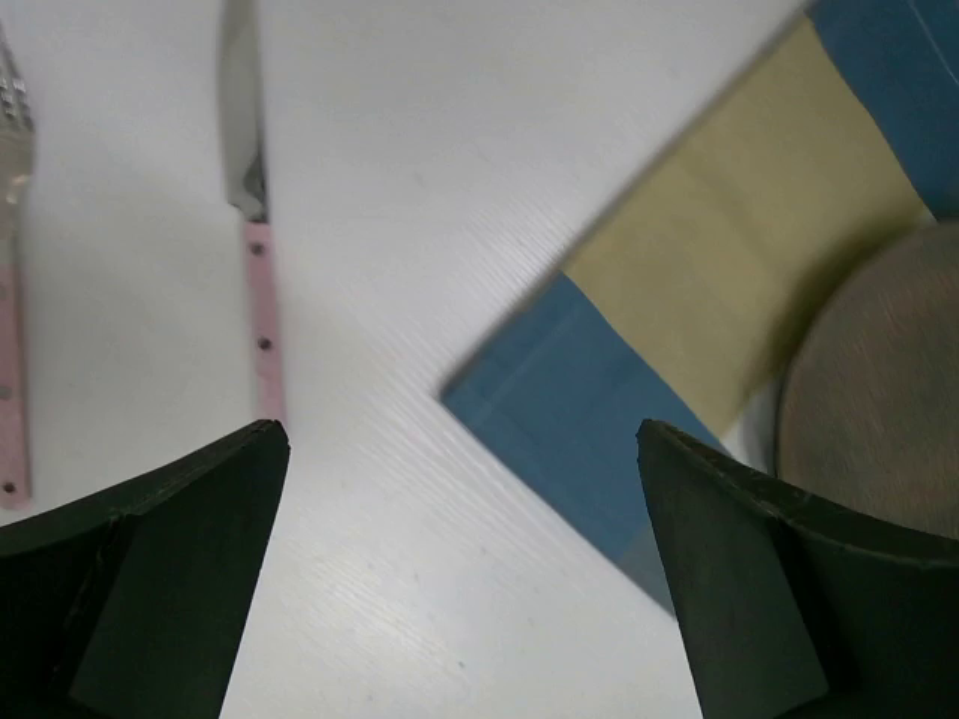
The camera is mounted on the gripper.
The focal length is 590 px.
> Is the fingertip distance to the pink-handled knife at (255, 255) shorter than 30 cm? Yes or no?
Yes.
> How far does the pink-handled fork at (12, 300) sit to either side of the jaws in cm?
20.6 cm left.
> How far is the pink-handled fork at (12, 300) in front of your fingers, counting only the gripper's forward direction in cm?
About 10.8 cm.
